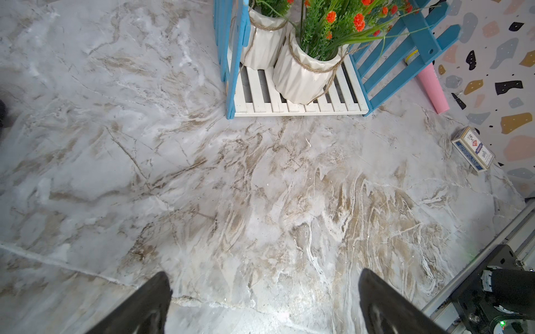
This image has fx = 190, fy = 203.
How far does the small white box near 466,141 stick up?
It stands 2.1 cm high.
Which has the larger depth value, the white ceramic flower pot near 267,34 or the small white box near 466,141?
It's the small white box.
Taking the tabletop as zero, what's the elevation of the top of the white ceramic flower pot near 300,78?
Its top is 9.0 cm up.
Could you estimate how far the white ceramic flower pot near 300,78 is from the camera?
About 28.8 cm.
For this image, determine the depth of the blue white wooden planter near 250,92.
The depth is 31.5 cm.
